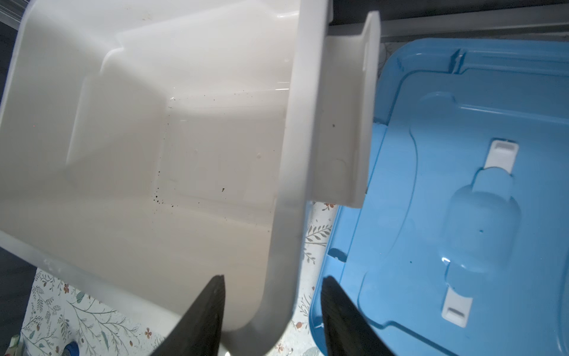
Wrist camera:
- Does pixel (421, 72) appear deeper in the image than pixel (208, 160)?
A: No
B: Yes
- A
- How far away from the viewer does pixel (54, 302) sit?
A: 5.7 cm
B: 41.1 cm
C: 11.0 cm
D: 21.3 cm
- B
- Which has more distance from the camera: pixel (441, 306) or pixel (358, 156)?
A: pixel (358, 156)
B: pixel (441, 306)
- B
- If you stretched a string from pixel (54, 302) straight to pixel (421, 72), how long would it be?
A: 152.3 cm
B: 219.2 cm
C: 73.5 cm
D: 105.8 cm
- C
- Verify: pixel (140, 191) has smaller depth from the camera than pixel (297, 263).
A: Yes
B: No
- B
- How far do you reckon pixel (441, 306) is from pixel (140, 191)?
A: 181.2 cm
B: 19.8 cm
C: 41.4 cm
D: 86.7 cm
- C
